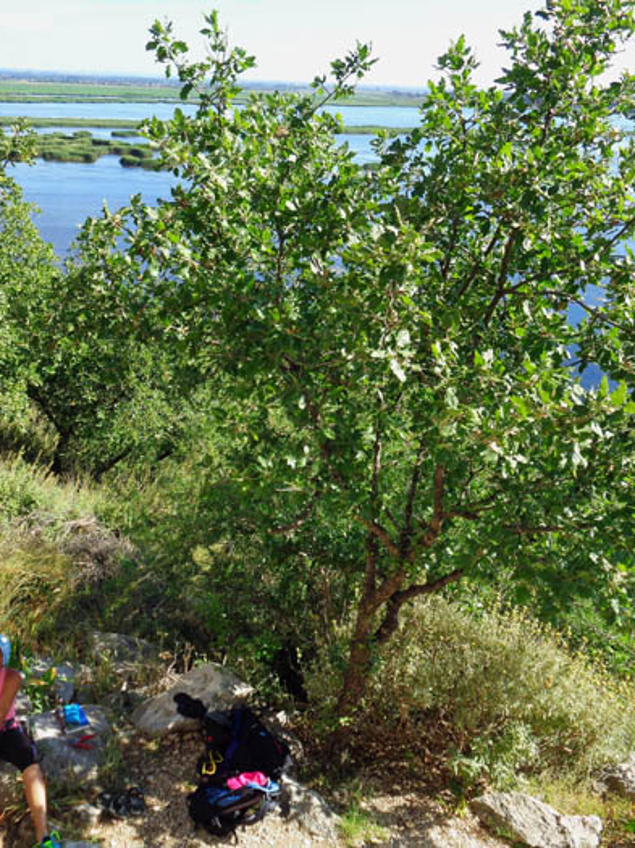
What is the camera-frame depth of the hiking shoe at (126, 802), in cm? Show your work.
Edges: (99, 802), (146, 802)
True size across the line of sight ≈ 29.5 cm
Apparent size = 146 - 99 = 47 px
Focal length ≈ 680 px
Distance from the camera = focal length · true size / apparent size = 680 · 29.5 / 47 = 426.8 cm
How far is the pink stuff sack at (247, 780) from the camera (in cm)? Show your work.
Edges: (226, 781), (269, 780)
True size across the line of sight ≈ 26.8 cm
Apparent size = √((269 - 226)² + (781 - 780)²) = 43 px
Distance from the camera = focal length · true size / apparent size = 680 · 26.8 / 43 = 423.8 cm
